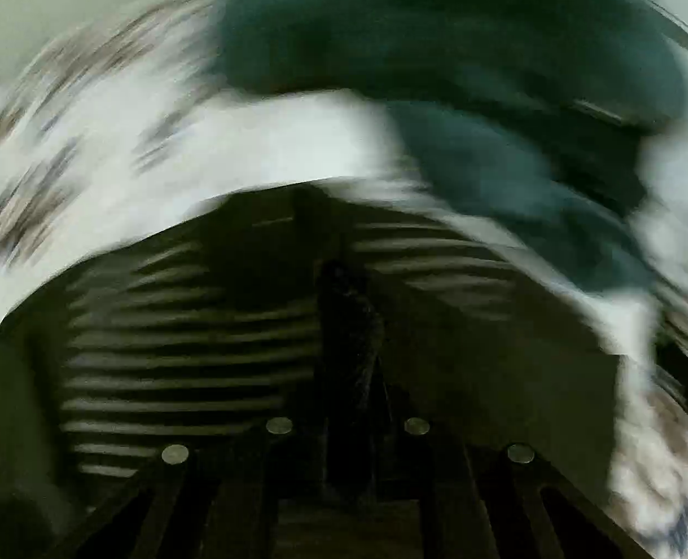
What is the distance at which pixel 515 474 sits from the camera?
61 millimetres

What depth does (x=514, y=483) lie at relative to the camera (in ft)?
0.193

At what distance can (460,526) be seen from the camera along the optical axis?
4.8 cm

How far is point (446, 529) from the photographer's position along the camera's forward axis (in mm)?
48

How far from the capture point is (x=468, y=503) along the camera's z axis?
54mm

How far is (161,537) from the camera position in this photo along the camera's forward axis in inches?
1.69

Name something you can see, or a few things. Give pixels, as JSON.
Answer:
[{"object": "striped shirt", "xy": [195, 339]}]
